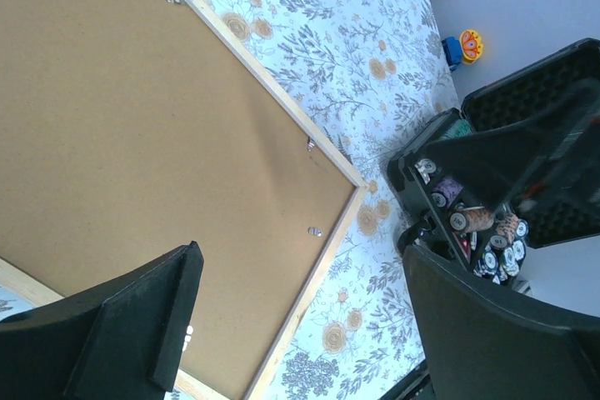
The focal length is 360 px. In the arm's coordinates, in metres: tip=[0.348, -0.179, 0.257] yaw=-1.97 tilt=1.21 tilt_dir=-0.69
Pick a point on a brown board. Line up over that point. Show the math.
Brown board: at (129, 153)
Spot straight below the gripper: (149, 273)
Offset right in the picture ≈ -0.030 m
Offset up in the picture ≈ 0.112 m
Picture right, in the arm's axes = (cos(yaw), sin(yaw)) = (cos(-1.97), sin(-1.97)) = (-0.389, -0.921)
Picture up, in the arm's axes = (-sin(yaw), cos(yaw)) = (0.921, -0.389)
Move = offset right × picture right + offset up × picture up = -0.030 × (-0.389, -0.921) + 0.112 × (0.921, -0.389) = (0.115, -0.016) m
Target = tip + move = (0.348, -0.179) + (0.115, -0.016) = (0.463, -0.195) m
Distance to move = √(0.115² + (-0.016)²) = 0.116 m
Lined up to begin with (within 0.02 m)? 0.116 ≥ 0.02, so no
